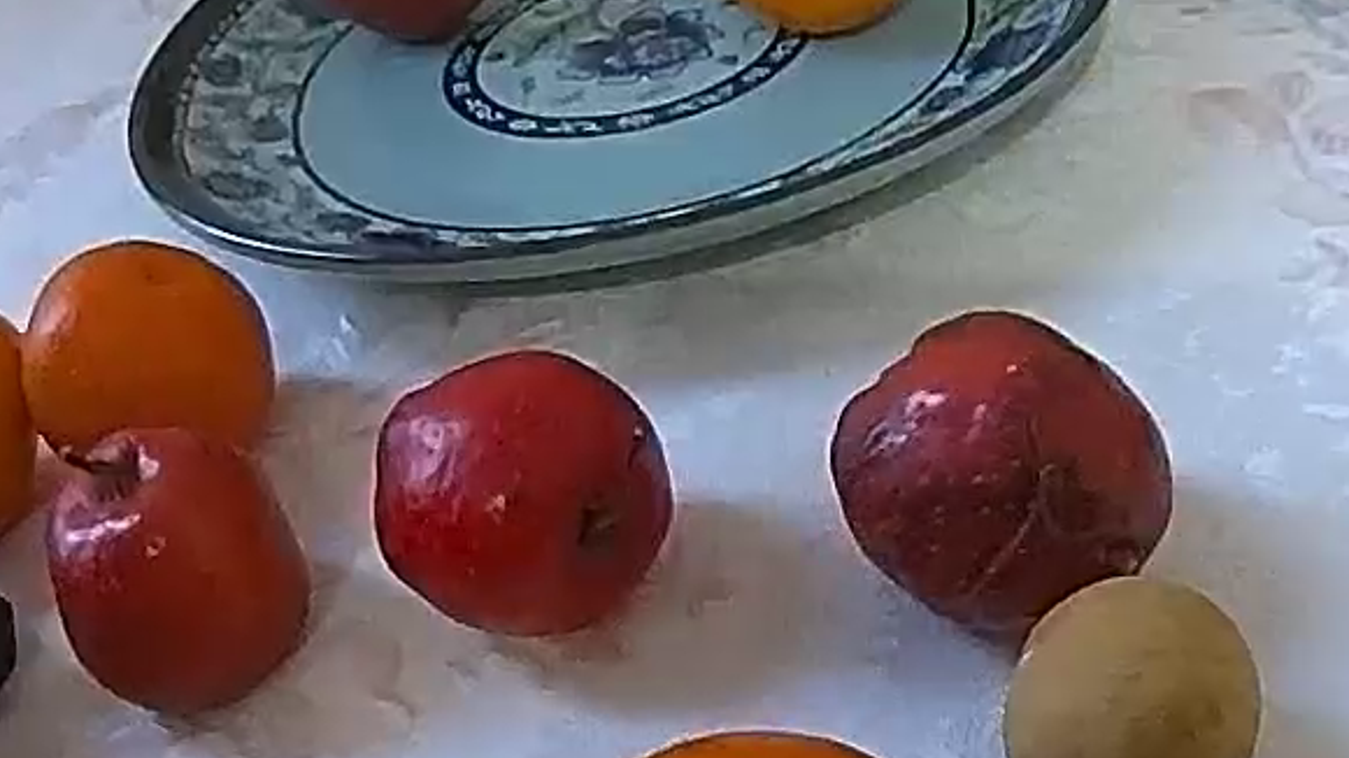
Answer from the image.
Operator: between the red apple located at <522, 487> and the large blue patterned plate located at <612, 119> which is further from camera
Robot: the large blue patterned plate
Operator: In the real world, how wide is the red apple located at <522, 487>? [centimetres]
Robot: 3.1 cm
Operator: Next, the distance between the red apple located at <522, 487> and the large blue patterned plate located at <612, 119>. [centimetres]
Robot: 10.6 cm
